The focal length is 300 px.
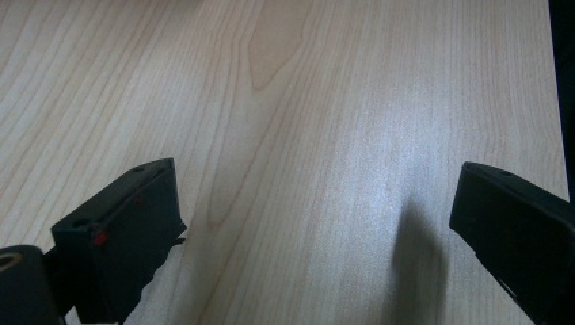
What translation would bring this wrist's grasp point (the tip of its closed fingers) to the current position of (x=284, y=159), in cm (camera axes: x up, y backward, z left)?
(0.9, 0.0, 1.1)

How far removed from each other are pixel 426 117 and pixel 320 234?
0.07 m

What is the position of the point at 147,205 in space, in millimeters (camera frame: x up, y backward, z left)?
(-11, -74, 35)

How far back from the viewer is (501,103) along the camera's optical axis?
0.12 metres

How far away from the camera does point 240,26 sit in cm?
13.8

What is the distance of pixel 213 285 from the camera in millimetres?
97

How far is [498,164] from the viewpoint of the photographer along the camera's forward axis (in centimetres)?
11.5

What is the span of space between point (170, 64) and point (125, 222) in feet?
0.28

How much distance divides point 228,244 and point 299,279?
27 millimetres

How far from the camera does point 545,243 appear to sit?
60 millimetres

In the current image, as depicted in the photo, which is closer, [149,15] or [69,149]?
[69,149]

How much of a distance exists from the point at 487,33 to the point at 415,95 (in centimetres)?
5.5

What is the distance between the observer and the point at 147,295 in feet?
0.31

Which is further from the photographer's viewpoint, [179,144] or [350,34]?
[350,34]

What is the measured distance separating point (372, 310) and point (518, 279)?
0.04 m

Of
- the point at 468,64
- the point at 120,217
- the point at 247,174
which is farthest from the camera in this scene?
the point at 468,64

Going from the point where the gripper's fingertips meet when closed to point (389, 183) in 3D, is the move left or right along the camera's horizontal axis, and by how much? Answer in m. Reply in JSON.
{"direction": "right", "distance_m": 0.029}

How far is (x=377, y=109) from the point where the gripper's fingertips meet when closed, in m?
0.04

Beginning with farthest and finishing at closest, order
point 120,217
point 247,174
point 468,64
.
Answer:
point 468,64, point 247,174, point 120,217

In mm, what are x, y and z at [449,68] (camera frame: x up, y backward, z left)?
(43, -131, -73)

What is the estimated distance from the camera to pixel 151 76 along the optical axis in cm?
12.7

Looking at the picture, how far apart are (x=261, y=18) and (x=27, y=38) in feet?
0.35

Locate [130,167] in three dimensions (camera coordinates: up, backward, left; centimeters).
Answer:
(-0.2, -11.2, 6.0)

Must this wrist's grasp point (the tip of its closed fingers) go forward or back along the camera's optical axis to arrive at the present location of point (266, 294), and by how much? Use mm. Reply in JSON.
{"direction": "back", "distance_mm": 17}

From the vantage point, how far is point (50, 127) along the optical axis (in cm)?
11.7

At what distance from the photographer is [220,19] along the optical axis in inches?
5.48

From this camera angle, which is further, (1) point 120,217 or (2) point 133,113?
(2) point 133,113
